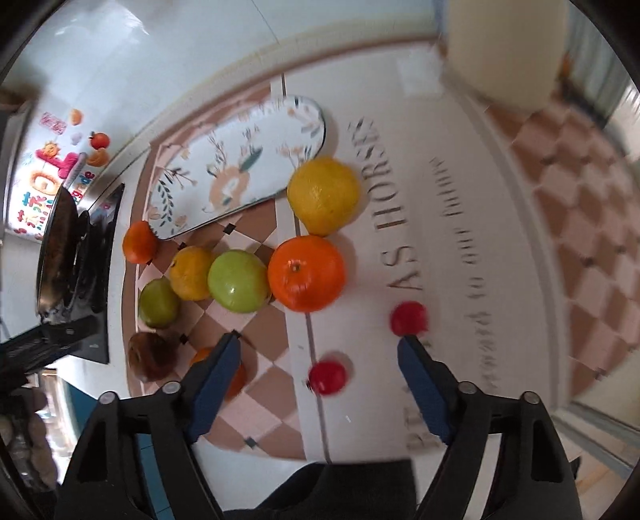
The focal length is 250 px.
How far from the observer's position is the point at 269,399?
21.3cm

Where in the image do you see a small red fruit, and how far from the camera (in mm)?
(327, 377), 180 mm

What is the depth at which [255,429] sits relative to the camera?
210 mm

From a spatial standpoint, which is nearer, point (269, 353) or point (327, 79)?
point (269, 353)

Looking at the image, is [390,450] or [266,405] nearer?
[390,450]

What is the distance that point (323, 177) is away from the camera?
0.18 metres

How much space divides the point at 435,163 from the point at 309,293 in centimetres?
17.3

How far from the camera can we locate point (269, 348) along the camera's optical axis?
0.22 m

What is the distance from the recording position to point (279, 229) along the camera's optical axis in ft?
0.80

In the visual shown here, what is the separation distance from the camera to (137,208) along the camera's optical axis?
359mm

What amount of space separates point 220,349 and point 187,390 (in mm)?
26

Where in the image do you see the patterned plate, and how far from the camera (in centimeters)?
(240, 168), 27.2 centimeters

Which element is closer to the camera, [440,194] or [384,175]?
[440,194]

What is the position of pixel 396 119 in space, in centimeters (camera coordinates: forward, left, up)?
(22.7, -8.7, 16.9)

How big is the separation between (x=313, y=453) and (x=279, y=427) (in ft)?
0.14

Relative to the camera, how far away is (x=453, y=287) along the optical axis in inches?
7.17

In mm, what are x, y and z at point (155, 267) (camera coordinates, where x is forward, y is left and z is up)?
(303, 238, 7)

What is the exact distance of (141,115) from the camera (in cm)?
33.0

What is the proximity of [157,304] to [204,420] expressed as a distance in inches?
8.88
